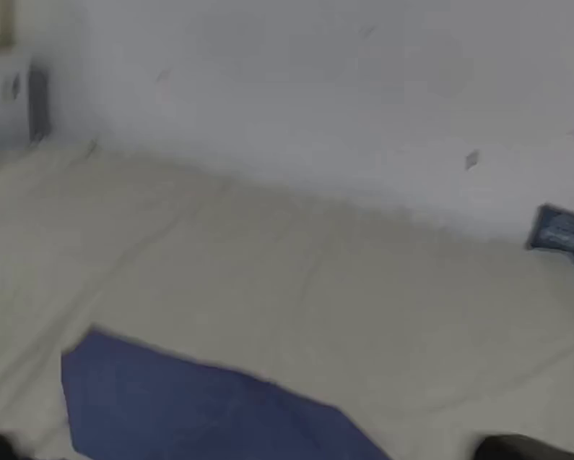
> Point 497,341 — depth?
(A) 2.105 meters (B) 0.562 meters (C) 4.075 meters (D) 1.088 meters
B
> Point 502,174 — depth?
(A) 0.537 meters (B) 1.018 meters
B
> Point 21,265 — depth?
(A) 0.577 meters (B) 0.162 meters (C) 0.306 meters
A
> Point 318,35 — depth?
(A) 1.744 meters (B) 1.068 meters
B
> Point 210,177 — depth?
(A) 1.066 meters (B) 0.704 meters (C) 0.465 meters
A
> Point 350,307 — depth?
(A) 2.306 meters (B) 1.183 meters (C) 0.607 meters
C
